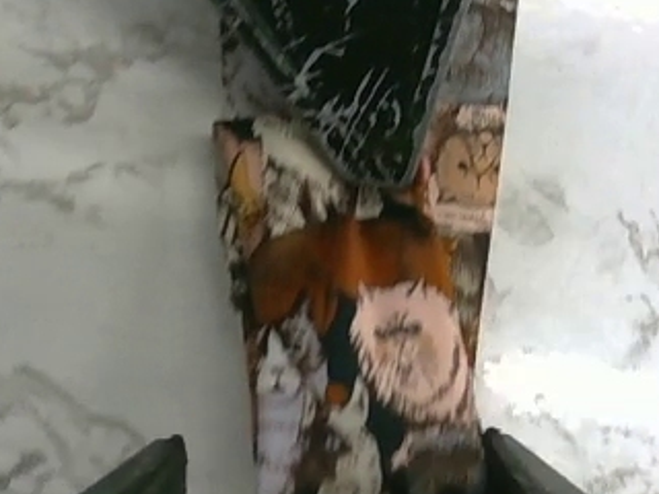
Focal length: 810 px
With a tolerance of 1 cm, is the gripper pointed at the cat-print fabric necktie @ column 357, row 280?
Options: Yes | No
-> No
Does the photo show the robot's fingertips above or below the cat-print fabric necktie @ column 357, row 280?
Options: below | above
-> below
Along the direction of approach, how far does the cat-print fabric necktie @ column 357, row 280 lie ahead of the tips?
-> 1.5 cm
